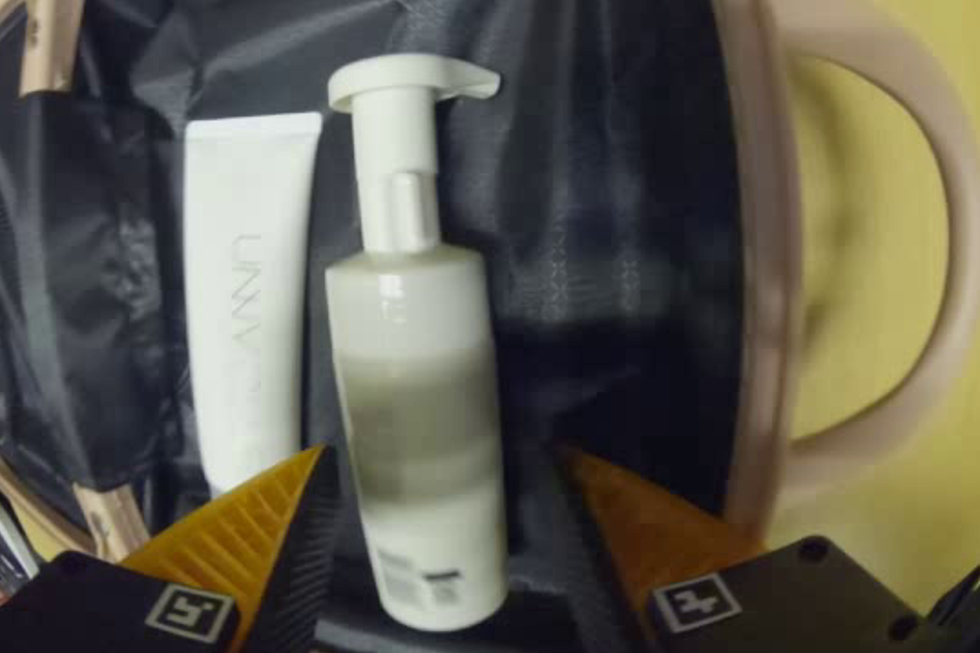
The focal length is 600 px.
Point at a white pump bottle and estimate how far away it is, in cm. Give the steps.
Location: (407, 285)
Endpoints: (333, 343), (492, 340)
Apparent size = √((492 − 333)² + (343 − 340)²) = 159 px
Actual size ≈ 3.7 cm
Depth = focal length × actual size / apparent size = 600 × 3.7 / 159 = 14.0 cm
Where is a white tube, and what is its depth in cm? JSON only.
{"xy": [261, 418], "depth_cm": 18.0}
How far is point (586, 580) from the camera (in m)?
0.088
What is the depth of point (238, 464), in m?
0.178
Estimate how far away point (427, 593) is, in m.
0.133
